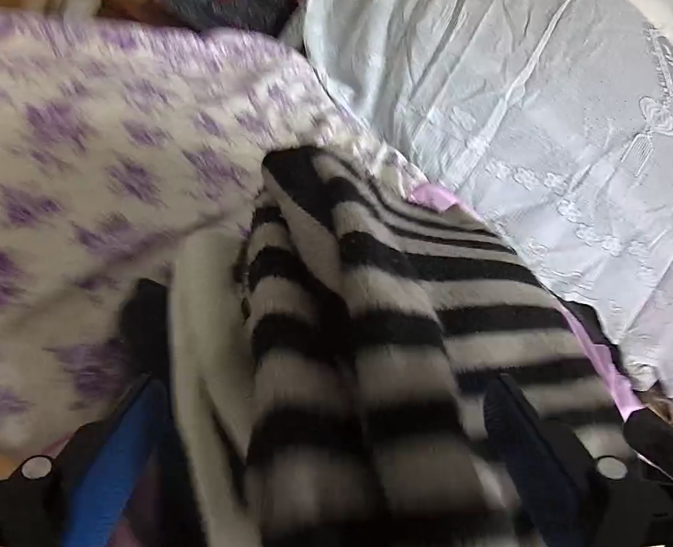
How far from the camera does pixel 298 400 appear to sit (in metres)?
0.097

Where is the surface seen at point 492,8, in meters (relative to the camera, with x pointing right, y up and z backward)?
(0.295, 0.492, -0.642)

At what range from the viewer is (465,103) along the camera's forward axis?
0.736 metres

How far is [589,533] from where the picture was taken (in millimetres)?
54

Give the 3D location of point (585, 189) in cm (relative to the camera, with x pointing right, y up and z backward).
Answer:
(48.0, 15.8, -70.4)

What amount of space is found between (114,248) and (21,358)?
0.106m

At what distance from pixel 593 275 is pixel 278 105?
0.683 m

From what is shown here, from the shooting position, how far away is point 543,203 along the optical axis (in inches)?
29.40

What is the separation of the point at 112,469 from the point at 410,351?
74mm

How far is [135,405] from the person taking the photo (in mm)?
91

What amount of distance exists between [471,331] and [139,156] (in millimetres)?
316

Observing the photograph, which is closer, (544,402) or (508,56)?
(544,402)

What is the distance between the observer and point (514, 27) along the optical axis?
64.1 cm

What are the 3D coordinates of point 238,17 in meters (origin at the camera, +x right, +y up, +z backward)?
(-0.264, 0.701, -0.989)

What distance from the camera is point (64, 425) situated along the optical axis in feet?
0.511

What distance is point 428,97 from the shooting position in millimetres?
758

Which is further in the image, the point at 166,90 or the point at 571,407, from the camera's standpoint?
the point at 166,90

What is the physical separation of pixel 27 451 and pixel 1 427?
16mm

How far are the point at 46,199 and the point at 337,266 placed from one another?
0.235 metres

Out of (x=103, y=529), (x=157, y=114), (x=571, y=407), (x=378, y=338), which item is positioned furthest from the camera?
(x=157, y=114)

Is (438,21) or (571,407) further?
(438,21)

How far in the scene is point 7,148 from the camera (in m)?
0.232

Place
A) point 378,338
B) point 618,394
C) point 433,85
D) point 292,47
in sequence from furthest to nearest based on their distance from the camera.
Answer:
point 292,47 → point 433,85 → point 618,394 → point 378,338
